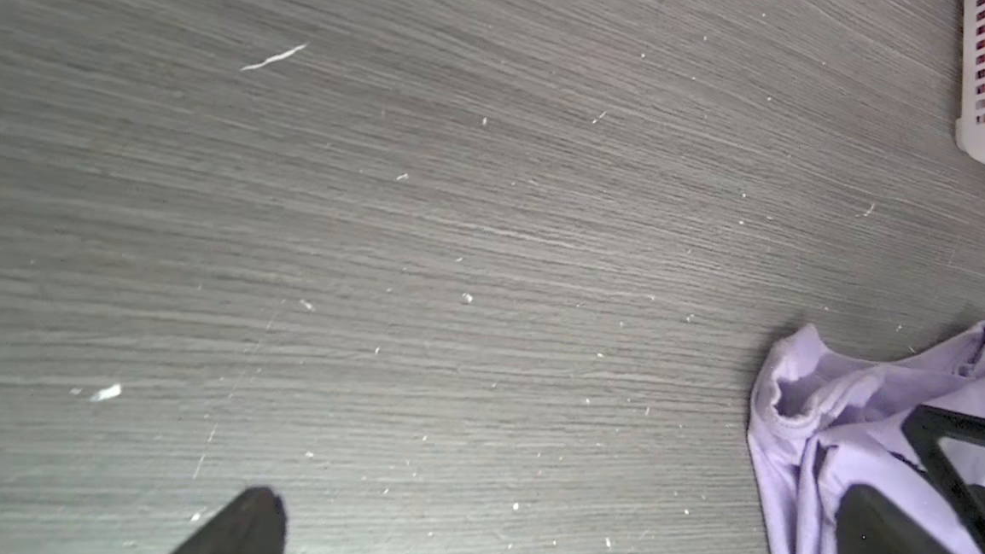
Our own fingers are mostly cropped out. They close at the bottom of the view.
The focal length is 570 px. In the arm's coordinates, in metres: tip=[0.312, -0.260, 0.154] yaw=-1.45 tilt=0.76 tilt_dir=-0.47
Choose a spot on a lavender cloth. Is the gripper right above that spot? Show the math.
Lavender cloth: pixel (830, 404)
Going straight down, the gripper lands at: (371, 394)
Offset right in the picture ≈ 0.233 m
Offset up in the picture ≈ -0.020 m
Picture right, in the arm's axes = (cos(yaw), sin(yaw)) = (cos(-1.45), sin(-1.45)) = (0.121, -0.993)
Picture up, in the arm's axes = (-sin(yaw), cos(yaw)) = (0.993, 0.121)
Move = offset right · picture right + offset up · picture up = 0.233 · (0.121, -0.993) + (-0.020) · (0.993, 0.121) = (0.008, -0.234) m
New position = tip + move = (0.312, -0.260) + (0.008, -0.234) = (0.320, -0.494) m
Distance to move = √(0.008² + (-0.234)²) = 0.234 m
Lined up (within 0.02 m)? 0.234 ≥ 0.02, so no
